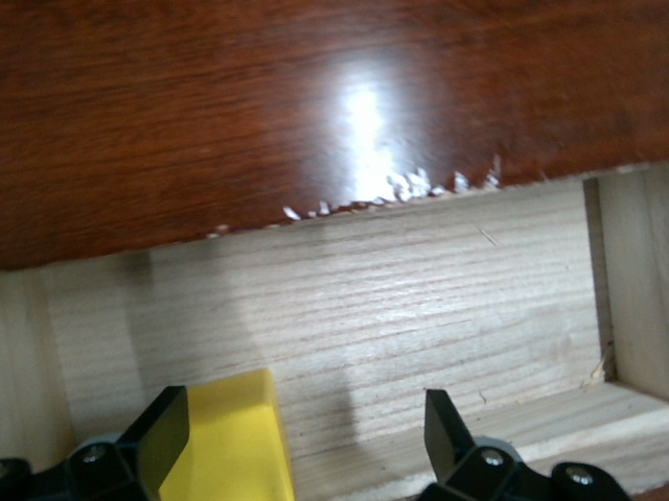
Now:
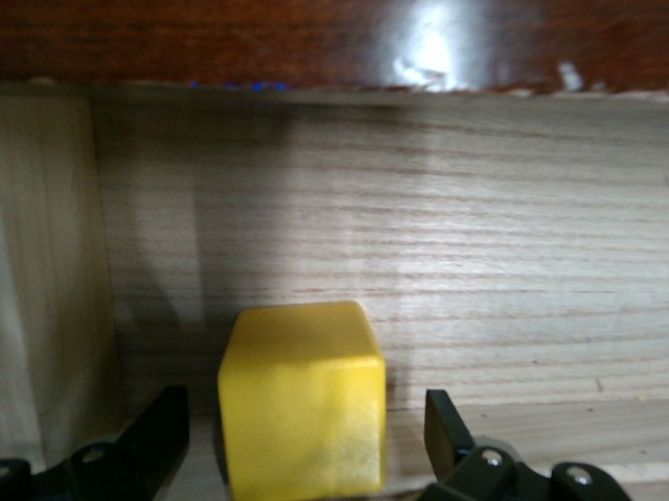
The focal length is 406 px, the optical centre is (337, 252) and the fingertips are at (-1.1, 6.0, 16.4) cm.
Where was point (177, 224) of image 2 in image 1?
[114, 334]
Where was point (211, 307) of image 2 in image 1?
[151, 394]
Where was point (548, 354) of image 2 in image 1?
[433, 380]
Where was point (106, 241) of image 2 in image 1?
[58, 358]
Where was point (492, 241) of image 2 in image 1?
[363, 300]
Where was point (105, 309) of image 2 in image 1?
[61, 414]
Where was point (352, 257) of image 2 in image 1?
[256, 333]
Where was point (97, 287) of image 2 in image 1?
[53, 396]
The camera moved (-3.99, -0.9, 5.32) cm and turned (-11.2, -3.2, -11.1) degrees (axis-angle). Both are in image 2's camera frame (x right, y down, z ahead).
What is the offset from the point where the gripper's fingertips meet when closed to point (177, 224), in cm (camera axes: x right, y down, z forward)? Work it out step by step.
Match in image 1: (114, 334)
Lens distortion: small
With the camera's turn undone = (114, 334) rotated by (11.2, 3.2, 11.1) degrees = (141, 212)
Disparity in x = 141 - 177 = -36 px
Pixels from centre = 141 - 337 = -196 px
Depth = (focal length × move right - pixels from centre × move ahead) / disparity = (406 × (-3.99) - (-196) × 5.32) / (-36) = (-1619.94 - (-1042.72)) / (-36) = -577.22 / (-36) = 16.0 cm
Right of the camera = (x - centre x) × depth / focal length = (177 - 337) × 16.0 / 406 = -6.3 cm
Down from the camera = (y - centre y) × depth / focal length = (224 - 252) × 16.0 / 406 = -1.1 cm
Offset = (right, down, depth) - fingertips = (-6.3, -1.1, 16.0) - (-1.1, 6.0, 16.4) = (-5.2, -7.1, -0.4) cm
Between the fingers? no
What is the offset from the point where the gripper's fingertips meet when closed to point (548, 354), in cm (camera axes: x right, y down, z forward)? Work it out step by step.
Match in image 1: (433, 380)
Lens distortion: small
With the camera's turn undone = (433, 380) rotated by (11.2, 3.2, 11.1) degrees = (434, 316)
Disparity in x = 434 - 548 = -114 px
Pixels from centre = 434 - 337 = 97 px
Depth = (focal length × move right - pixels from centre × move ahead) / disparity = (406 × (-3.99) - 97 × 5.32) / (-114) = (-1619.94 - 516.04) / (-114) = -2135.98 / (-114) = 18.7 cm
Right of the camera = (x - centre x) × depth / focal length = (548 - 337) × 18.7 / 406 = 9.7 cm
Down from the camera = (y - centre y) × depth / focal length = (354 - 252) × 18.7 / 406 = 4.7 cm
Offset = (right, down, depth) - fingertips = (9.7, 4.7, 18.7) - (-1.1, 6.0, 16.4) = (10.8, -1.3, 2.3) cm
Between the fingers? no
